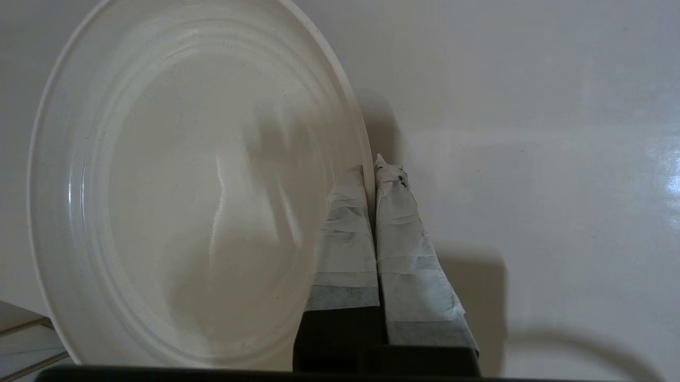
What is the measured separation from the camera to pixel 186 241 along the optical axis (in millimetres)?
199

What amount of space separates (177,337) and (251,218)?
8.3cm

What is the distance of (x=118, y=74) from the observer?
0.189 m

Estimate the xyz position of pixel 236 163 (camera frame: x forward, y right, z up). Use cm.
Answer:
(18.8, -5.8, 1.6)

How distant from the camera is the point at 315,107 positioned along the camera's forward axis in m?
0.161

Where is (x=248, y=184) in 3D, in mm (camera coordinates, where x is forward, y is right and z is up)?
(187, -51, 4)

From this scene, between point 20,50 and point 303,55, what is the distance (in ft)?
0.676

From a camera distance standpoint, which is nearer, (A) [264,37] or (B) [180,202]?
(A) [264,37]

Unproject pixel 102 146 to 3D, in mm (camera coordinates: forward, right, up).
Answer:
(203, -144, 28)

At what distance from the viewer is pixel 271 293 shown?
182 millimetres

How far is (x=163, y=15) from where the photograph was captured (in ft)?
0.568

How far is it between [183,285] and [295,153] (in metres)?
0.104

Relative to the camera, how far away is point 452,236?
151mm

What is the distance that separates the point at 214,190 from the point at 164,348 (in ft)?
0.311

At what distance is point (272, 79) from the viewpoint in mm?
171

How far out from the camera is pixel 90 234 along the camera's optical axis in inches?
8.02

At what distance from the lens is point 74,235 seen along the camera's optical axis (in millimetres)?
201

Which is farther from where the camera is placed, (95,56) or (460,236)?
(95,56)

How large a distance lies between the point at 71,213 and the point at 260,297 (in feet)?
0.413

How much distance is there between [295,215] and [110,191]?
0.121 metres

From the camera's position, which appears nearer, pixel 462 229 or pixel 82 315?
pixel 462 229
